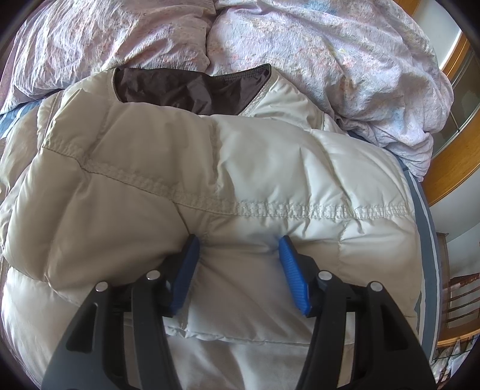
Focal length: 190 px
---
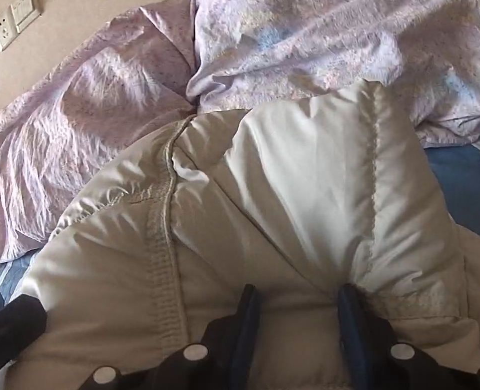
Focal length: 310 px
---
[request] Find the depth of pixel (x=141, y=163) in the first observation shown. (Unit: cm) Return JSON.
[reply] {"result_cm": 9.5}
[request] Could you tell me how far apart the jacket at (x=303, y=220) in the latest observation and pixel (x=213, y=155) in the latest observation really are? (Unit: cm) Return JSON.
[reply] {"result_cm": 6.3}
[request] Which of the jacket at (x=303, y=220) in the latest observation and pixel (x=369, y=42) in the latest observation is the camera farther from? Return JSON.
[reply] {"result": "pixel (x=369, y=42) in the latest observation"}
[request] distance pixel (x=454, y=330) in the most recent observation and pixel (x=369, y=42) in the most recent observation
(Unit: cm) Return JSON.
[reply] {"result_cm": 31.0}
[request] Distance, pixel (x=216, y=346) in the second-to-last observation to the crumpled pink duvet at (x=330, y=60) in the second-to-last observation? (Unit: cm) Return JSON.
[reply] {"result_cm": 30.8}
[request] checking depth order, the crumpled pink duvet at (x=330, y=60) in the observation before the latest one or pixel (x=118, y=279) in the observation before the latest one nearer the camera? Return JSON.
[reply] {"result": "pixel (x=118, y=279) in the observation before the latest one"}
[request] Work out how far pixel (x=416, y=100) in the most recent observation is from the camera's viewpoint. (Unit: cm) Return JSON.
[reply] {"result_cm": 31.3}
